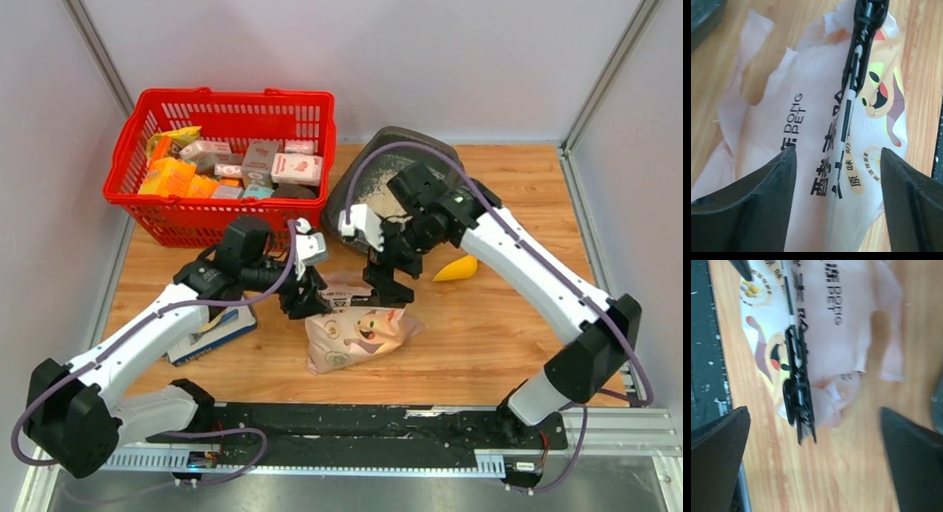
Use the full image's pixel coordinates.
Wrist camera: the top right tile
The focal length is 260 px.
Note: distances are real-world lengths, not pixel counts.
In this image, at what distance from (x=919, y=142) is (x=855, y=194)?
201mm

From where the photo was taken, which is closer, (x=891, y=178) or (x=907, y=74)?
(x=891, y=178)

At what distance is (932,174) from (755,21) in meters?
0.30

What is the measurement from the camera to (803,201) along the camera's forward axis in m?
0.16

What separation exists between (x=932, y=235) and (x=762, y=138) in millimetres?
153

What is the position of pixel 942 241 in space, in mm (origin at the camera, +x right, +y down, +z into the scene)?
(30, 28, 58)

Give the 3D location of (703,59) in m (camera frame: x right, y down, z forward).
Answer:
(-0.138, -0.081, 0.324)

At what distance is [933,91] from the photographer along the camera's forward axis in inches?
13.56

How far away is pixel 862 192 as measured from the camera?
165mm

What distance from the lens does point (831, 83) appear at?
0.613ft

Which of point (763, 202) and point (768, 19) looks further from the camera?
point (768, 19)

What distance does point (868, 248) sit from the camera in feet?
0.97

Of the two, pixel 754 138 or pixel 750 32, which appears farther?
pixel 750 32

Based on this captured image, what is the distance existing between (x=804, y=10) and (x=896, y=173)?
1.003 feet

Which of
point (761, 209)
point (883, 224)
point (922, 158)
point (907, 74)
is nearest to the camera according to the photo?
point (761, 209)

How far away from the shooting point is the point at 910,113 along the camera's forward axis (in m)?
0.34

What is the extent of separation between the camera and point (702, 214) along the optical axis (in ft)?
0.16

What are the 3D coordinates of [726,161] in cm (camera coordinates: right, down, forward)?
(-10.1, 4.0, 29.9)

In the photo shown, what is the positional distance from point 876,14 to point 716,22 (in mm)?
219

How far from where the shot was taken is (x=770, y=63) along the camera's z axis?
331mm

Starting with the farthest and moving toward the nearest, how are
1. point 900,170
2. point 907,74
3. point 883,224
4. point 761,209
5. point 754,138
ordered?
point 907,74 > point 883,224 > point 754,138 > point 900,170 > point 761,209

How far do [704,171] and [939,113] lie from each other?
30.4 cm

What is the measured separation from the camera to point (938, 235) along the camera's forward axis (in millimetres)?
60
